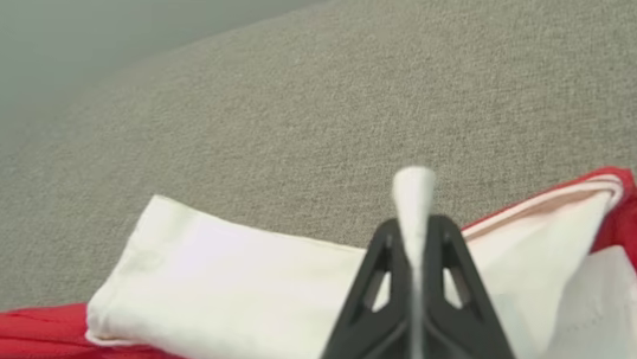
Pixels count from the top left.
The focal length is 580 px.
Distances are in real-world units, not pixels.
Please compute the straight-line distance between pixel (152, 107) and pixel (379, 123). Round it. Write numbers in words.
nineteen centimetres
Please compute the straight-line distance between pixel (98, 175) and pixel (364, 104). Round it. Write numbers in words.
seventeen centimetres
Please compute the straight-line distance between pixel (25, 287) and pixel (147, 94). Round it. Write numbers in words.
fourteen centimetres
With pixel (531, 46) as zero, what's the depth of pixel (25, 287)? Round it. Write numbers in words.
eight centimetres
